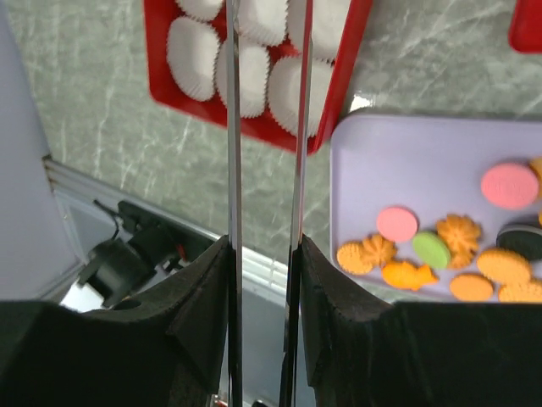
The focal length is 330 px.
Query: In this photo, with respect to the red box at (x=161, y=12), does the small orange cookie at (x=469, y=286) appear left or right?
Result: right
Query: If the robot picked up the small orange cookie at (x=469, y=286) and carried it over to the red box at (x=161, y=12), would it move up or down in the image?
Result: up
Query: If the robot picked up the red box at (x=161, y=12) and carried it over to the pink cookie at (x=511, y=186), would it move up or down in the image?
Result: down
